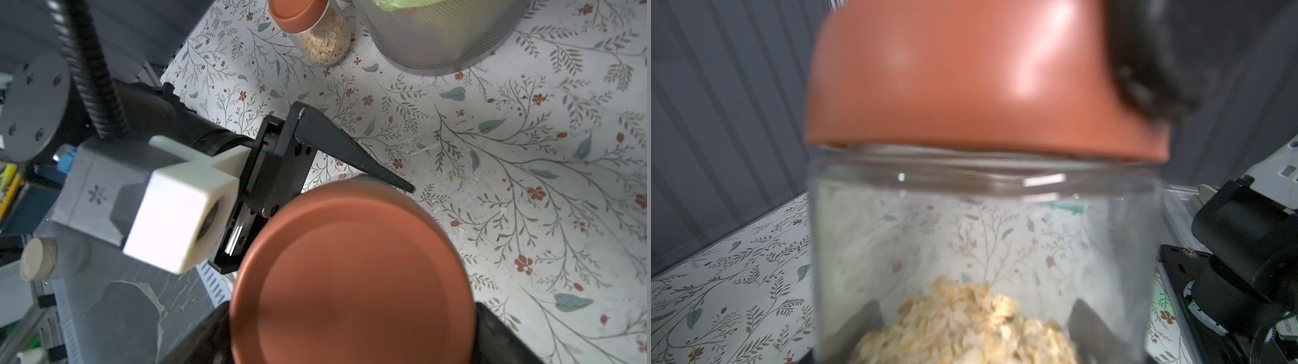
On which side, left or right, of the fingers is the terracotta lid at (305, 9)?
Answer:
Left.
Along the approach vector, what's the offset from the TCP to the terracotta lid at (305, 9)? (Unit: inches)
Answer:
12.2 inches.
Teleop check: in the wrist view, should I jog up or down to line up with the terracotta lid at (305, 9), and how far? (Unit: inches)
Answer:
Up: 4.5 inches.
